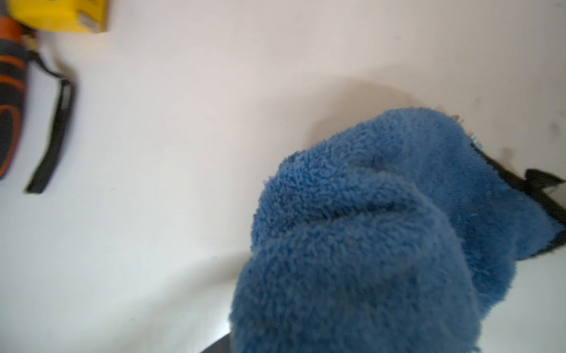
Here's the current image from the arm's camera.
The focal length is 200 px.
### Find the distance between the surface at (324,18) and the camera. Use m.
Roughly 0.137 metres.

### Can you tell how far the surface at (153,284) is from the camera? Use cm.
Roughly 13.3 centimetres.

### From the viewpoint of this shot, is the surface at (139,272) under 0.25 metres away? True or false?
True.

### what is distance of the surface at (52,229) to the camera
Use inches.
Roughly 5.7 inches.

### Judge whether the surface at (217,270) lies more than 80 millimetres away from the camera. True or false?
True.

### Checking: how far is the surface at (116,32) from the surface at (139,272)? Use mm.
Roughly 171 millimetres.

